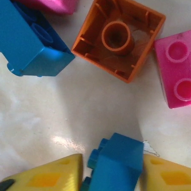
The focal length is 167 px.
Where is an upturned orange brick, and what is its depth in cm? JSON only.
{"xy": [118, 36], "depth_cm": 8.7}
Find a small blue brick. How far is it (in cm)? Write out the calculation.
Pixel: (118, 158)
Endpoints: (95, 164), (139, 177)
Size in pixels = sqrt((139 - 95)**2 + (177 - 164)**2) = 46 px
Actual size ~ 2.0 cm
Depth = focal length * actual size / size in pixels = 167 * 2.0 / 46 = 7.3 cm
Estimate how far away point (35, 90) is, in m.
0.112
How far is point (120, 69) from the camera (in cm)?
9.4
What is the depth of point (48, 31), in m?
0.096
